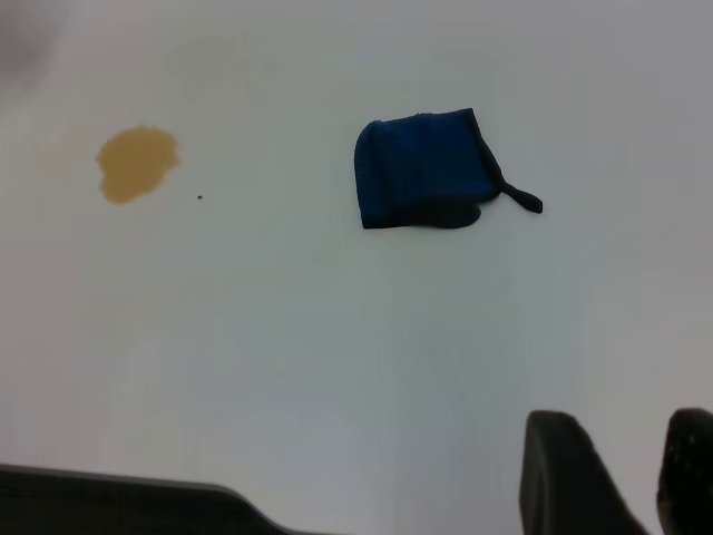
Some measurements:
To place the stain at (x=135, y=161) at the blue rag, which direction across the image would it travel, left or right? Right.
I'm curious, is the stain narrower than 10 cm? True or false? True.
